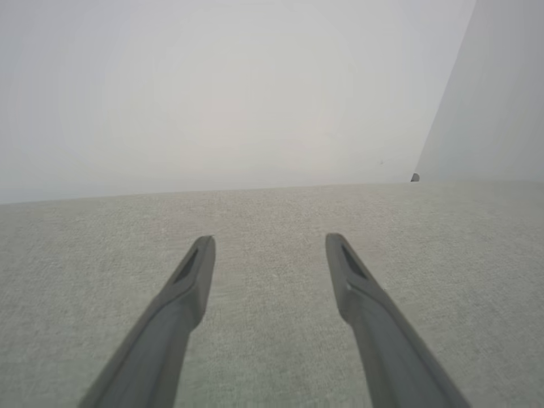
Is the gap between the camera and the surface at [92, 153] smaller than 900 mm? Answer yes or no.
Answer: Yes.
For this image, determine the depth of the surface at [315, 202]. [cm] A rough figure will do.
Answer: 34 cm.
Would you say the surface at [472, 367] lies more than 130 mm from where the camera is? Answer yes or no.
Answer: Yes.
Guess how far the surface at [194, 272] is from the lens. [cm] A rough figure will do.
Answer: 8 cm.
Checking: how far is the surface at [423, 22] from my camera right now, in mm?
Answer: 490 mm.
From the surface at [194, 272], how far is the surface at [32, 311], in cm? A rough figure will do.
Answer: 19 cm.
